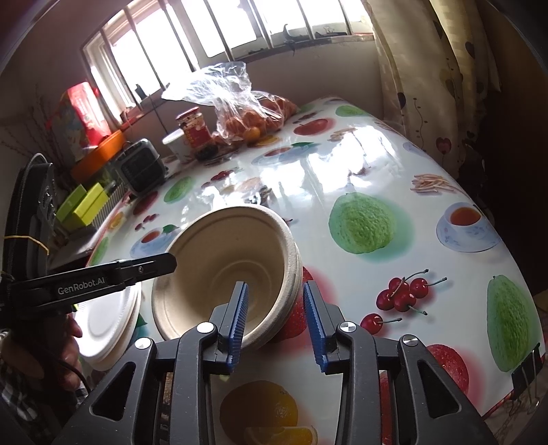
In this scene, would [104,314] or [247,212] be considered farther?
[104,314]

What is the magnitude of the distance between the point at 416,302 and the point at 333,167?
0.726 feet

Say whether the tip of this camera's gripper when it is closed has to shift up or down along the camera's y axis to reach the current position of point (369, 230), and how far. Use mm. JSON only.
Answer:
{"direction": "up", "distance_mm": 39}

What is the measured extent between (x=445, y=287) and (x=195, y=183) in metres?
0.443

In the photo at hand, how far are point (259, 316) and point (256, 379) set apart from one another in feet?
0.179

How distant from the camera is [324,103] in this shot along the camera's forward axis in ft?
1.645

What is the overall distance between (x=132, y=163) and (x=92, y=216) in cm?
29.8

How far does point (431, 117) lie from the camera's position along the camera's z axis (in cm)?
33.1

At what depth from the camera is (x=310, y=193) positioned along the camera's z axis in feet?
0.887

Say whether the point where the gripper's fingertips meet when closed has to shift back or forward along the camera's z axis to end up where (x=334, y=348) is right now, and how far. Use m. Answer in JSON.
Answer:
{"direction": "back", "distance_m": 0.059}

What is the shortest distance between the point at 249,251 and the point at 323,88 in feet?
2.133

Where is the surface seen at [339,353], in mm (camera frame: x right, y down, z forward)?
(25, 45, 67)

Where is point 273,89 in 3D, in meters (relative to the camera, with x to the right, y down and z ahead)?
(0.002, -0.474, 0.581)

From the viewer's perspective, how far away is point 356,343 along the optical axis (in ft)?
0.218

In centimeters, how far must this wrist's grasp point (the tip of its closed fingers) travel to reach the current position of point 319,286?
6.7

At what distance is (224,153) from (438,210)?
45.3cm

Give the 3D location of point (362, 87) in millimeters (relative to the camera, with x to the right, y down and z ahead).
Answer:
(307, -499, 548)

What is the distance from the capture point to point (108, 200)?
555 millimetres

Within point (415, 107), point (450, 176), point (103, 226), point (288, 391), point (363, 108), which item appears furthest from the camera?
point (363, 108)

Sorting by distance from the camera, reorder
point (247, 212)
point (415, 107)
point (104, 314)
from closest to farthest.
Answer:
point (247, 212) < point (104, 314) < point (415, 107)

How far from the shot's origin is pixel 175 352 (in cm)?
6.6

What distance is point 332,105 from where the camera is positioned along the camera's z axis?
468mm

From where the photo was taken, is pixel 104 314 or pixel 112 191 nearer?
pixel 104 314

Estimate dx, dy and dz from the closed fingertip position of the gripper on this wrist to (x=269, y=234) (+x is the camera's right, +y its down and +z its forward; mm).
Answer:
(-4, -35, 42)

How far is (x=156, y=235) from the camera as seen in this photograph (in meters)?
0.329

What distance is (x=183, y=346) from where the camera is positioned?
66mm

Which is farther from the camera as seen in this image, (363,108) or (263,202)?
(363,108)
